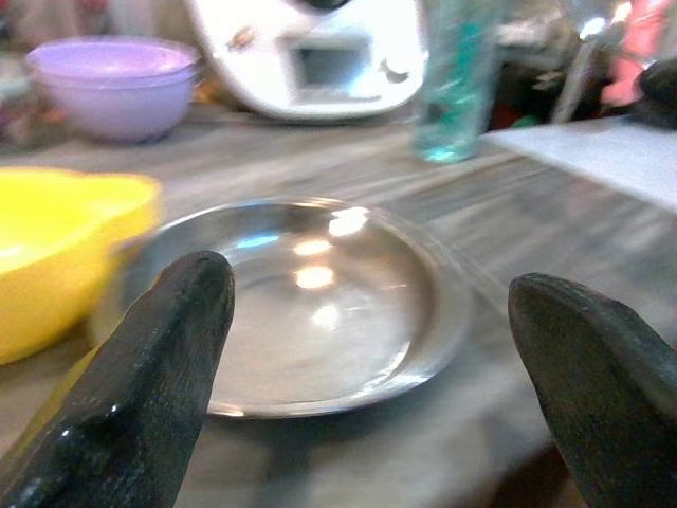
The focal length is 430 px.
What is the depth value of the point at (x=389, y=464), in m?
0.165 meters

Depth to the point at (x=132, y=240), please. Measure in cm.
20.8 centimeters

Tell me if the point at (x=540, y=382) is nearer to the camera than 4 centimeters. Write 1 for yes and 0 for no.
0

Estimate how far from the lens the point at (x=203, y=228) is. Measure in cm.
24.4 centimeters

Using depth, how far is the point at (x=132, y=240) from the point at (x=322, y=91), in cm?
35.8 centimeters

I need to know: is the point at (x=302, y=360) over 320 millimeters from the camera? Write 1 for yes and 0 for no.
0

